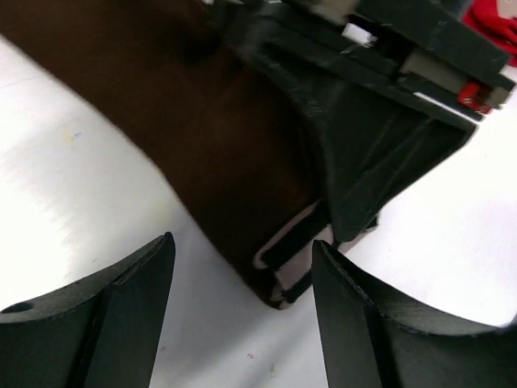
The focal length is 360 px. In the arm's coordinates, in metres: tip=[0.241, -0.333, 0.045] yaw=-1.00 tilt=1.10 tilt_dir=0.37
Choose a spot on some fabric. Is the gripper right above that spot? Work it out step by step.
Fabric: at (508, 13)
Where the gripper would land: (222, 249)
Offset right in the image ≈ 0.206 m
Offset up in the image ≈ 0.179 m
Image right, in the arm's axes = (cos(yaw), sin(yaw)) = (cos(-1.00), sin(-1.00)) = (0.540, -0.841)
Image up, in the arm's axes = (-sin(yaw), cos(yaw)) = (0.841, 0.540)
Move = offset right × image right + offset up × image up = 0.206 × (0.540, -0.841) + 0.179 × (0.841, 0.540) = (0.262, -0.077) m
New position = tip + move = (0.241, -0.333) + (0.262, -0.077) = (0.503, -0.410) m
Distance to move = √(0.262² + (-0.077)²) = 0.273 m
Lined up (within 0.02 m)? 0.273 ≥ 0.02, so no
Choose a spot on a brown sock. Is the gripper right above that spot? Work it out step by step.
Brown sock: at (134, 45)
Where the gripper would land: (222, 249)
Offset right in the image ≈ -0.049 m
Offset up in the image ≈ 0.091 m
Image right, in the arm's axes = (cos(yaw), sin(yaw)) = (cos(-1.00), sin(-1.00)) = (0.540, -0.841)
Image up, in the arm's axes = (-sin(yaw), cos(yaw)) = (0.841, 0.540)
Move = offset right × image right + offset up × image up = -0.049 × (0.540, -0.841) + 0.091 × (0.841, 0.540) = (0.050, 0.090) m
New position = tip + move = (0.241, -0.333) + (0.050, 0.090) = (0.291, -0.243) m
Distance to move = √(0.050² + 0.090²) = 0.103 m
Lined up (within 0.02 m)? 0.103 ≥ 0.02, so no
